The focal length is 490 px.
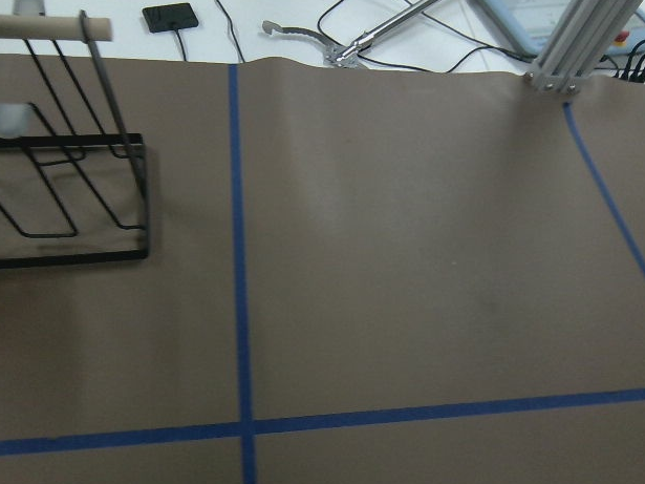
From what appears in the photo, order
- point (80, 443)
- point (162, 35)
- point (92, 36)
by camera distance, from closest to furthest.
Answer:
point (92, 36) → point (80, 443) → point (162, 35)

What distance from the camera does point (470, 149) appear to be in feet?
1.761

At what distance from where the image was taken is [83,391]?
35.7cm

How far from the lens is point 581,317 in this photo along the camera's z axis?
445mm

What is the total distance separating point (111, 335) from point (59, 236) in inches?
4.03

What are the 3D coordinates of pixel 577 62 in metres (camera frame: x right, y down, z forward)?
(0.299, -0.211, 0.572)

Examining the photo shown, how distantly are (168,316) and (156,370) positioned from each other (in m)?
0.044

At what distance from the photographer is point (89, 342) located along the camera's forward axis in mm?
375

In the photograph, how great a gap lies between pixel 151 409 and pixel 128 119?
293 millimetres

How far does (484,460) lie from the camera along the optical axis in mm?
368

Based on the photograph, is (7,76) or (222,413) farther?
(7,76)

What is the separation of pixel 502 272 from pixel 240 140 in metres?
0.290

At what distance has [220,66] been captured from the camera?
55.3 cm

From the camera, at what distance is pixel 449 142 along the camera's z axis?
0.538 m

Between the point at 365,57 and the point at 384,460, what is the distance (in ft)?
1.972

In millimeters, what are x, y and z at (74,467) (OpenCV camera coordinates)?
(-170, 155, 331)

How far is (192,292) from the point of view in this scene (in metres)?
0.408

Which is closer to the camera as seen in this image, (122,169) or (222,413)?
(222,413)

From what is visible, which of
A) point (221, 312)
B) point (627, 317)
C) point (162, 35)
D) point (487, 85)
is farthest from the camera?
point (162, 35)

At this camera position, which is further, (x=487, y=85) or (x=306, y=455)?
(x=487, y=85)

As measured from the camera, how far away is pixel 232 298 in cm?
41.0

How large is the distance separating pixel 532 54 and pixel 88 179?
2.280 ft

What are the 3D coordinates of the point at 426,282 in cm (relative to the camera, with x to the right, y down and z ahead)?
(9.4, 3.7, 44.2)
